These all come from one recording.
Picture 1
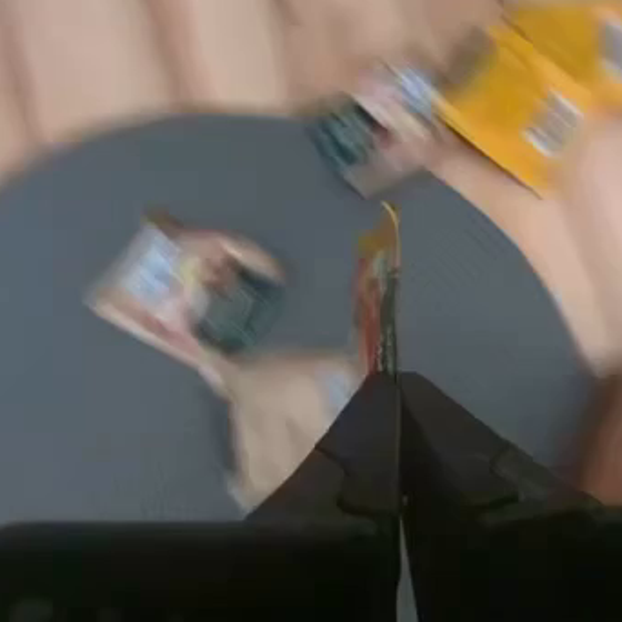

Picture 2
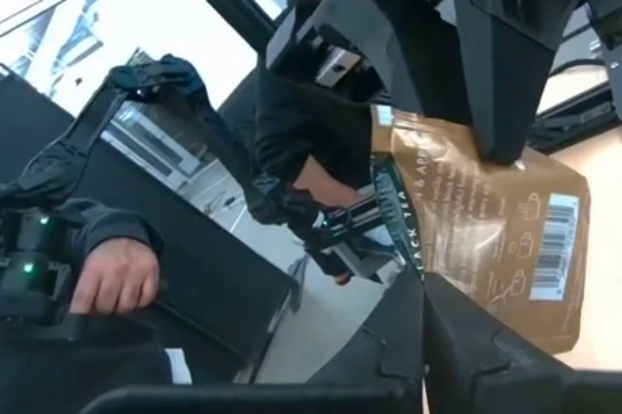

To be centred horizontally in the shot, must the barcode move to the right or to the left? left
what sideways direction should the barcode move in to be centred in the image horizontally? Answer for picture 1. left
